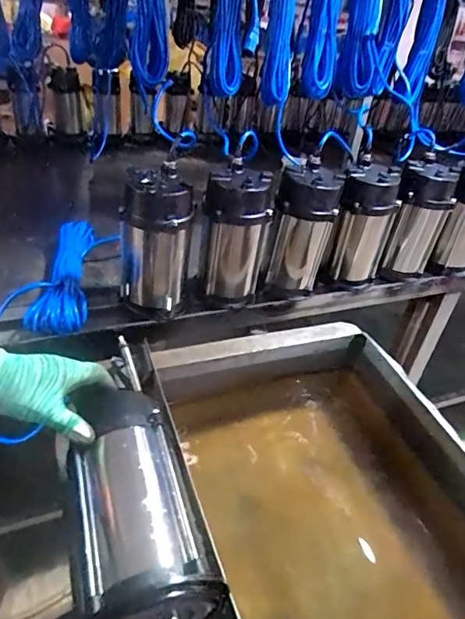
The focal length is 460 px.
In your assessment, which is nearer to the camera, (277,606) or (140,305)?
(277,606)

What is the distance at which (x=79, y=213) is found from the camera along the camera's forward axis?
128.8 centimetres

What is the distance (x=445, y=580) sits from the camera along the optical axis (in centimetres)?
71.5

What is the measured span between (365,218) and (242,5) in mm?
491

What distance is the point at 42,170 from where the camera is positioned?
1413mm

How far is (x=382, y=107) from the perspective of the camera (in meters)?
1.922

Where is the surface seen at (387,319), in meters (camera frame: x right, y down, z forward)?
(0.417, 0.026, 1.226)

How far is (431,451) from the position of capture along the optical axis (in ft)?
2.549

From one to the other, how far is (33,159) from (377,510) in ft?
4.457

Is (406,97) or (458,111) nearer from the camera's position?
(406,97)

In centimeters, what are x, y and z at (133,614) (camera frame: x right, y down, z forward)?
(-8.4, 25.9, 38.6)

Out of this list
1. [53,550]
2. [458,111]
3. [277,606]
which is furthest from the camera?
[458,111]

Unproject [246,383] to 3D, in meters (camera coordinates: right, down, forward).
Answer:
(0.028, 0.142, 0.879)

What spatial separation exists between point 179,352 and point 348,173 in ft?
1.557

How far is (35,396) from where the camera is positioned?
0.483m

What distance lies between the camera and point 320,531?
74.0 centimetres

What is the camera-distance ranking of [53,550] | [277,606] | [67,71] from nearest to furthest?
1. [277,606]
2. [53,550]
3. [67,71]

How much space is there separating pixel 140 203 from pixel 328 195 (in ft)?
1.117

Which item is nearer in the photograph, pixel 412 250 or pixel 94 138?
pixel 412 250

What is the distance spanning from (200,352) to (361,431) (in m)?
0.348

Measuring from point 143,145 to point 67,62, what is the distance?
1.087 ft

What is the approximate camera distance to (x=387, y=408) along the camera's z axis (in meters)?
0.859

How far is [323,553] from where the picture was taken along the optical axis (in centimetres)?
72.0
